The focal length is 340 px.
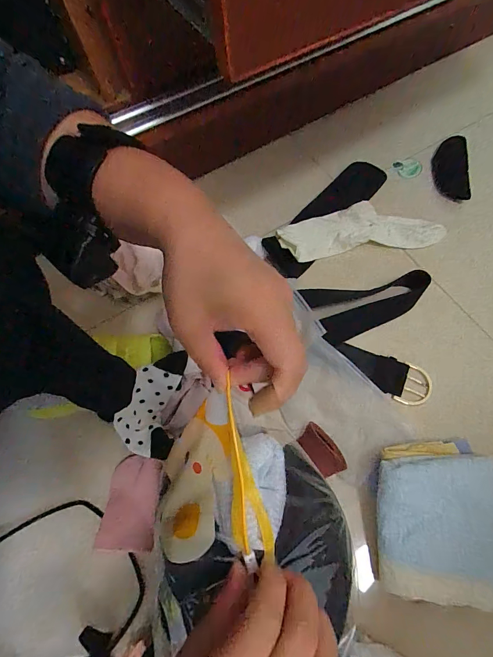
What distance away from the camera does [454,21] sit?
0.640 m

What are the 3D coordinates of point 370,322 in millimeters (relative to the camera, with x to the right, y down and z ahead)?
(185, -8, 498)

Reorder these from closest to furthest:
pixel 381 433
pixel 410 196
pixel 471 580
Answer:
pixel 471 580 < pixel 381 433 < pixel 410 196

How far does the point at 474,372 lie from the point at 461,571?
24.6 centimetres

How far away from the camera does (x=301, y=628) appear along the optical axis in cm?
15.4

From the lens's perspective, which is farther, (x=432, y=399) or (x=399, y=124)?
(x=399, y=124)

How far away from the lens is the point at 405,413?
0.452 metres

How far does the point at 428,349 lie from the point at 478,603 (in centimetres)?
29.5

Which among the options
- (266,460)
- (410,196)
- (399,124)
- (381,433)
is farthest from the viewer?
(399,124)

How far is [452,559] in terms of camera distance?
34.3 cm

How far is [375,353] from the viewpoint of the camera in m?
0.490

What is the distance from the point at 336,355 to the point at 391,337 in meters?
0.094

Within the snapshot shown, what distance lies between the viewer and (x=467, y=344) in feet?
1.537

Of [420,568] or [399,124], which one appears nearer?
[420,568]

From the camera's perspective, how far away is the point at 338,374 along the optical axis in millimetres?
463

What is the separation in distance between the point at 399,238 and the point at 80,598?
0.669 meters

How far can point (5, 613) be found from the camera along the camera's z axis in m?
0.397

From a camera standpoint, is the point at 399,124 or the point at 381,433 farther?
the point at 399,124

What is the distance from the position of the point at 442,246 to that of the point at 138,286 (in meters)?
0.491

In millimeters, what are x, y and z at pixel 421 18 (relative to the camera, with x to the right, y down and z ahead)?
(322, -567, 622)

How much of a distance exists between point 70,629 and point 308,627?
38.5 cm

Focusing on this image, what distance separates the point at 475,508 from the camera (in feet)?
1.156

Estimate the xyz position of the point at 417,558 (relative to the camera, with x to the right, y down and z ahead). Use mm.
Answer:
(185, 250, 351)
